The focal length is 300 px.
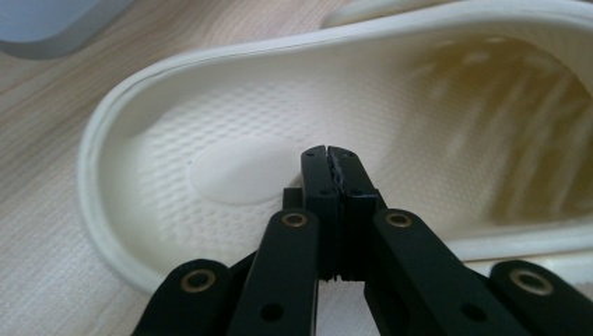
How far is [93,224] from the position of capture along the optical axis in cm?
10.6

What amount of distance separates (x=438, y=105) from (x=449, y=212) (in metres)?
0.057

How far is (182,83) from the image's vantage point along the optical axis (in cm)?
11.5

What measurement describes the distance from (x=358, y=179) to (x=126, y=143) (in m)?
0.084

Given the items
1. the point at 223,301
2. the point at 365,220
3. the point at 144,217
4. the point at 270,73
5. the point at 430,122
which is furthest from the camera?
the point at 430,122

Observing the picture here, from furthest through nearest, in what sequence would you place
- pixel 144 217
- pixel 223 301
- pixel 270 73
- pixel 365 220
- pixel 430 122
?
pixel 430 122 → pixel 270 73 → pixel 144 217 → pixel 365 220 → pixel 223 301

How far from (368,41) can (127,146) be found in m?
0.103

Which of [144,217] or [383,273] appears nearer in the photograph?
[383,273]

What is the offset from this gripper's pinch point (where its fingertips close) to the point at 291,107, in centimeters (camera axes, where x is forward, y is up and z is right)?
(2.9, 3.0, -1.2)

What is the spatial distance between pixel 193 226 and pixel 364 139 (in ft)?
0.295

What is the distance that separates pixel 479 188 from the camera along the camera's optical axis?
163mm

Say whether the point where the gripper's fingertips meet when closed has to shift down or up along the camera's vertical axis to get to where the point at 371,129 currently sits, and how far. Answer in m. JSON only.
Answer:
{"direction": "up", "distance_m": 0.022}

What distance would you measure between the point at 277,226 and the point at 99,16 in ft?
0.422

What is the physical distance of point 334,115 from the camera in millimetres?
148

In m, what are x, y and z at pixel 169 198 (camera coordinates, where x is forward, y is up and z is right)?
(0.118, -0.012, -0.049)

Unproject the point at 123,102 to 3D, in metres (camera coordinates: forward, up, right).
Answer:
(0.105, 0.023, -0.060)

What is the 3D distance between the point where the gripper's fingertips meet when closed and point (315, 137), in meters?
0.037

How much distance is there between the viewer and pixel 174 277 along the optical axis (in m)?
0.059

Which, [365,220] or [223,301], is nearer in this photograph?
[223,301]

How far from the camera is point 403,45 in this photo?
0.132 meters

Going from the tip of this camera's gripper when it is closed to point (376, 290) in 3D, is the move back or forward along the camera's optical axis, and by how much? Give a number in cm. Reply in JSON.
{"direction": "back", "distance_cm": 3.5}

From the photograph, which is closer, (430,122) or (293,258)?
(293,258)

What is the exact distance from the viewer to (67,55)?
0.428ft

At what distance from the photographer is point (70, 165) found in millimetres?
121

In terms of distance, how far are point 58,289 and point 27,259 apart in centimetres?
1.6

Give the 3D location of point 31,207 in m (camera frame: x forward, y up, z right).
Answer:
(0.116, -0.015, -0.102)

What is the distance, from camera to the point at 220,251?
120 mm
